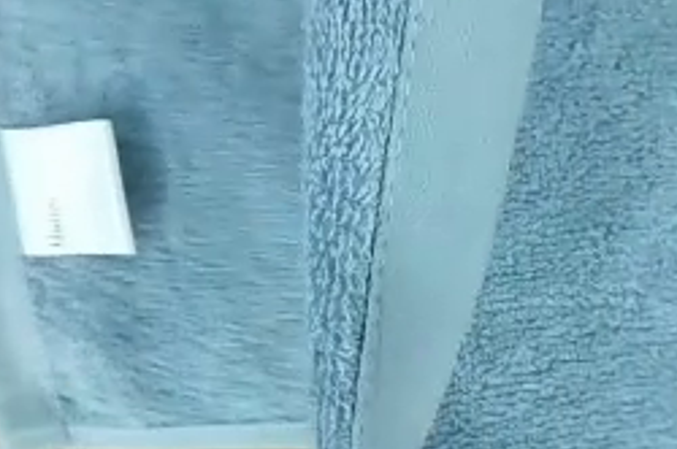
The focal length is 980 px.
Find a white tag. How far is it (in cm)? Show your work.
Position in the image: (66, 174)
Endpoints: (55, 126), (79, 254)
Apparent size = sqrt((79 - 55)**2 + (254 - 126)**2) = 130 px
Actual size ~ 3.1 cm
Distance = focal length * actual size / apparent size = 980 * 3.1 / 130 = 23.4 cm
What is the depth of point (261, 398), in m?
0.24
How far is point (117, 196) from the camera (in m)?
0.22
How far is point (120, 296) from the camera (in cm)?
23.1
